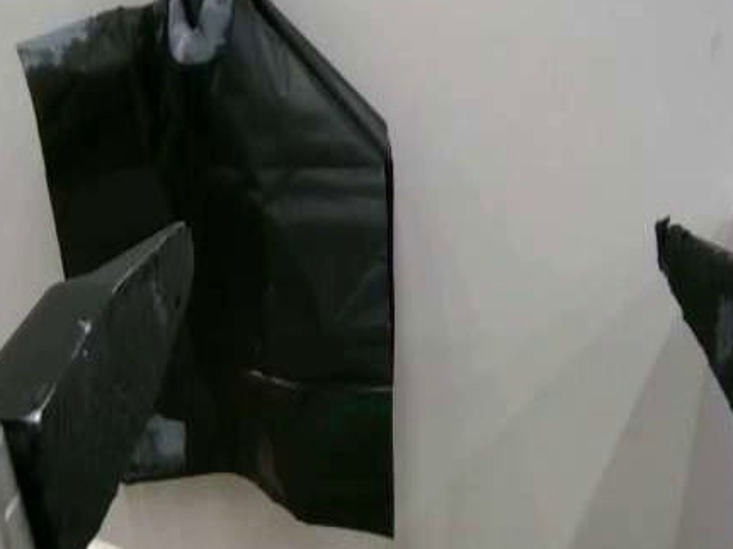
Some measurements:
Q: distance camera the spot at column 550, row 451
I need it in mm.
A: 614 millimetres.
Q: Camera-to-spot at column 14, row 274 range (mm)?
A: 541 millimetres.
Q: Camera-to-spot at column 565, row 135 range (mm)?
A: 522 millimetres.
Q: hey which is further back, the spot at column 577, row 21 or the spot at column 184, row 486
A: The spot at column 184, row 486.
